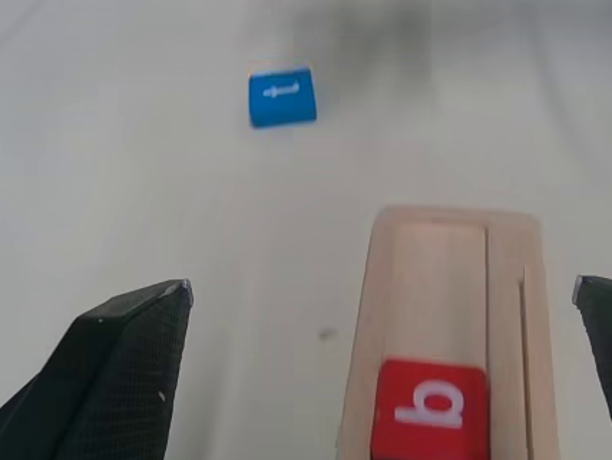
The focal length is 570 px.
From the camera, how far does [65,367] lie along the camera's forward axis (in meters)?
0.070

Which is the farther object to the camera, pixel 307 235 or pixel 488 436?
pixel 307 235

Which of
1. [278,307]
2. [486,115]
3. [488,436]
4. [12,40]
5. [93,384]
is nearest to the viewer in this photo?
[93,384]

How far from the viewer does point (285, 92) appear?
0.251m

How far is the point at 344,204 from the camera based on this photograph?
0.207 m

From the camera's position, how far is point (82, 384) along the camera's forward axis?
67 millimetres

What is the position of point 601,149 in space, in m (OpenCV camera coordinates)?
(0.117, -0.032, 0.216)

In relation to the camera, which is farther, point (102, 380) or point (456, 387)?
point (456, 387)

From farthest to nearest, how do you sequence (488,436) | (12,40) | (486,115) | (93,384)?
(12,40) > (486,115) > (488,436) > (93,384)

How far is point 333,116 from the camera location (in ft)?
0.805

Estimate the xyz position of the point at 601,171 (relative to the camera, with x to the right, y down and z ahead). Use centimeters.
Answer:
(11.2, -2.2, 20.7)

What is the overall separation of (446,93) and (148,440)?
0.693 ft

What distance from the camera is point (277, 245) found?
19.8 cm

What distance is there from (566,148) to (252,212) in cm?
12.6

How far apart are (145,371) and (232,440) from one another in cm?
8.1

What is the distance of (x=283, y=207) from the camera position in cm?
21.1

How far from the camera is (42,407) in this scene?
0.211ft

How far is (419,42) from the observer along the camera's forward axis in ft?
0.912

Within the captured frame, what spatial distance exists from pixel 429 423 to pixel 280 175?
0.381 feet

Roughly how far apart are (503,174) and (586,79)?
0.080 metres

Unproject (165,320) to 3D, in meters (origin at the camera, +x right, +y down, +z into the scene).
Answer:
(-0.022, 0.015, 0.092)

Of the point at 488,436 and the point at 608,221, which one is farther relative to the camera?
the point at 608,221
